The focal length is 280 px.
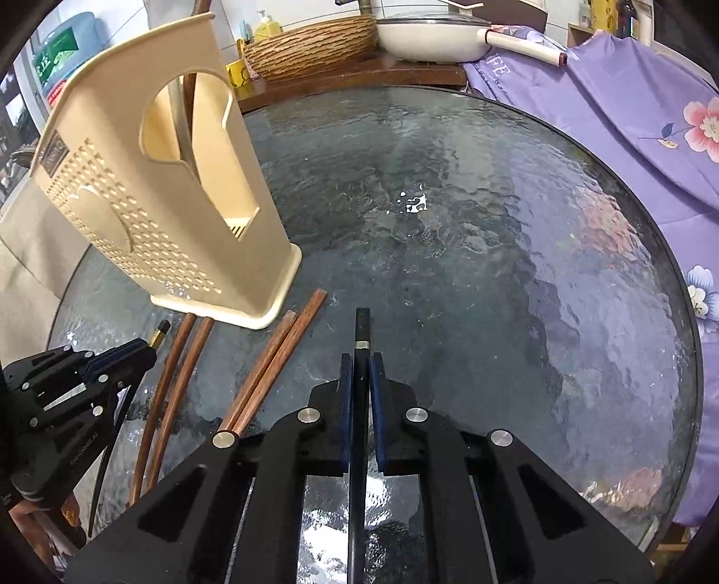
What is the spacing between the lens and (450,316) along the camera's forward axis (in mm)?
141

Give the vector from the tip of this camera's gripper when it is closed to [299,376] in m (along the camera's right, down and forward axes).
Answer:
(-0.032, 0.009, 0.008)

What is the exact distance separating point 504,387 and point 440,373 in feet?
0.111

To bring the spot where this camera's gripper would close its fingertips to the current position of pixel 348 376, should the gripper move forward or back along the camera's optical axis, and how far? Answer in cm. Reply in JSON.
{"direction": "back", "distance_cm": 3.2}

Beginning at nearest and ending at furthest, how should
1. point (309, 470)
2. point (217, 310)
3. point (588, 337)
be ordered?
1. point (309, 470)
2. point (588, 337)
3. point (217, 310)

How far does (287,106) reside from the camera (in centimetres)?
40.1

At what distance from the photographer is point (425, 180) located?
0.682ft

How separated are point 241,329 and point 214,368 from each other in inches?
1.17

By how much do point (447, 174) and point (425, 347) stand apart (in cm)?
15.2

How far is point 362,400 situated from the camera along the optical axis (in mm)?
115

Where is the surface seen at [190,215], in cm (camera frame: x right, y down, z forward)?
(-6.4, -2.8, 8.9)

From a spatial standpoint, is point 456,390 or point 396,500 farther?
point 456,390

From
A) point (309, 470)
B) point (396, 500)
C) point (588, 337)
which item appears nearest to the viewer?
point (309, 470)

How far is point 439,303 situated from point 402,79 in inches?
22.45

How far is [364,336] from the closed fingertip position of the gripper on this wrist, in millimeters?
14

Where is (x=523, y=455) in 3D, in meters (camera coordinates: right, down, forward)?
(0.043, 0.043, 0.053)

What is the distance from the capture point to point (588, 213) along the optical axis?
6.40 inches

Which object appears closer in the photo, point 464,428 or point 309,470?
point 309,470

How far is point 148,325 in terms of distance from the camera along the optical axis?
6.96 inches

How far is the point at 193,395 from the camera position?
0.138 metres

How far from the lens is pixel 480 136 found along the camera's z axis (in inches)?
9.50

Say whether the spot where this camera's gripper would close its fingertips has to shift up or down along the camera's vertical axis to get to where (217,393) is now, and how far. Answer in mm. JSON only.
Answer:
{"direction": "down", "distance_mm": 24}

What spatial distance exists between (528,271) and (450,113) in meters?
0.251

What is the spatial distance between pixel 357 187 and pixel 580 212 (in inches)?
7.51

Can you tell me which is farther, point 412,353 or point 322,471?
point 412,353

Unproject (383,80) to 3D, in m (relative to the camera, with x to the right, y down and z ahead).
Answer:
(0.053, -0.460, 0.480)

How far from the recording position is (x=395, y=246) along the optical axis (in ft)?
0.573
